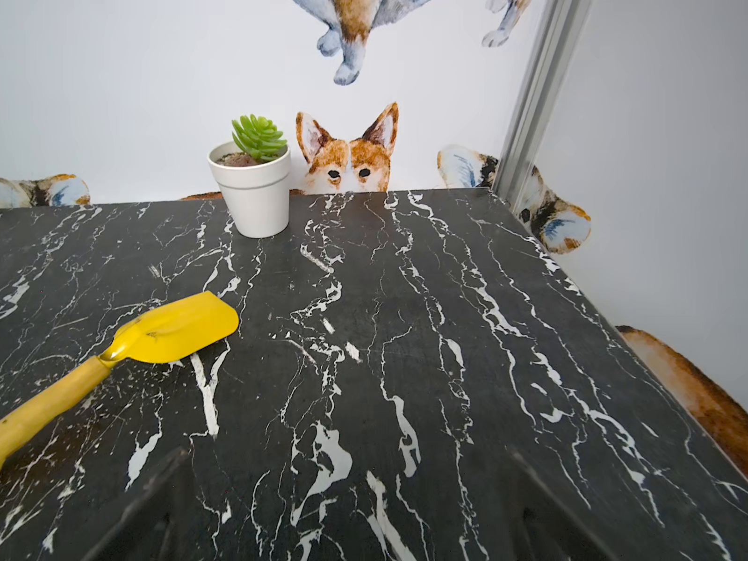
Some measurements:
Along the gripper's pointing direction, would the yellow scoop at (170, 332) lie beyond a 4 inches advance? yes
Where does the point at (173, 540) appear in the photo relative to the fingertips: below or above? In the photo, the point at (173, 540) is below the fingertips.
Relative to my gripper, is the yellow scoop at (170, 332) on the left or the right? Going by the photo, left.
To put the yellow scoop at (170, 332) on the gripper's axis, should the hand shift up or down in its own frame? Go down.
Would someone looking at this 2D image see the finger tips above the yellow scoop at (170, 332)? No.
